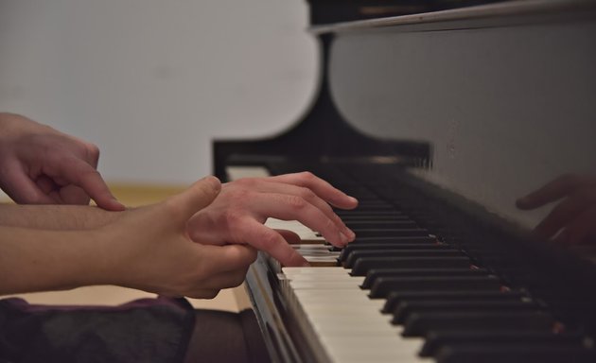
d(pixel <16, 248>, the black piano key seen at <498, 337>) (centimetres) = 33
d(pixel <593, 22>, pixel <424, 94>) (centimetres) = 30
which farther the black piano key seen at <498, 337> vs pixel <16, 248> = pixel <16, 248>
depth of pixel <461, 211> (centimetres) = 99
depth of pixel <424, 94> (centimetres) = 110
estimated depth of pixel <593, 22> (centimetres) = 81
